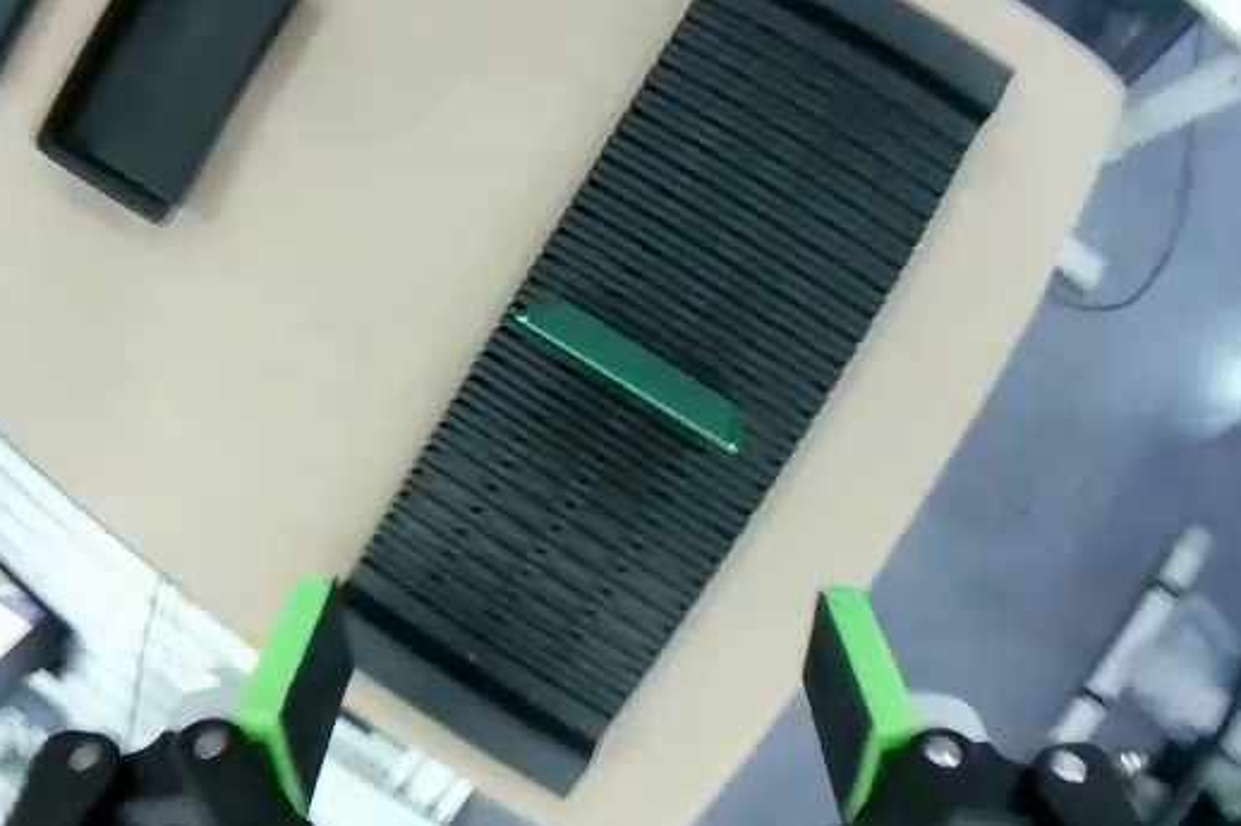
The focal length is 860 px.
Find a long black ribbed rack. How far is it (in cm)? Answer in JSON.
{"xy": [727, 252], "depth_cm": 45.9}
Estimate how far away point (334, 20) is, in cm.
50.7
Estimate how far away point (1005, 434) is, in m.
1.336
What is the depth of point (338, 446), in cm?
51.0
